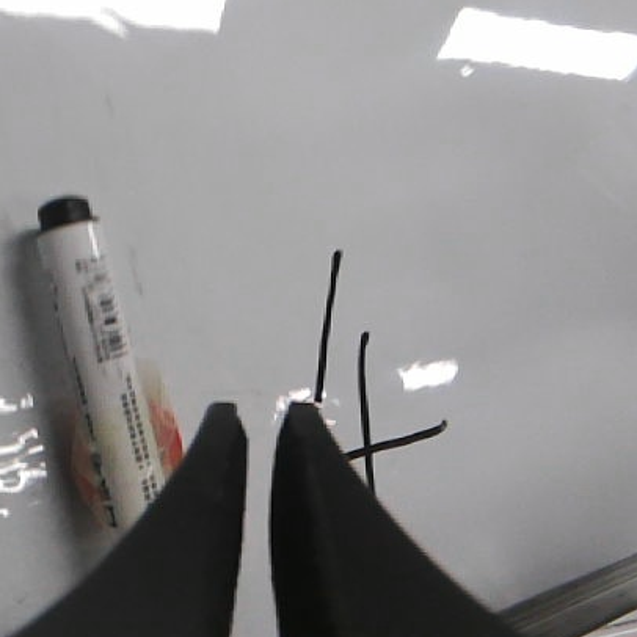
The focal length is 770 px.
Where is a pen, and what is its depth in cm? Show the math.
Pixel: (69, 242)
Endpoints: (71, 368), (131, 353)
Size in the image = sqrt((131 - 71)^2 + (368 - 353)^2) = 62 px
Physical size: about 1.4 cm
Depth = focal length * physical size / size in the image = 770 * 1.4 / 62 = 17.4 cm
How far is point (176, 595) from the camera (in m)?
0.067
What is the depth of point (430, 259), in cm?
27.3
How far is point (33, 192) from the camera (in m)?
0.199
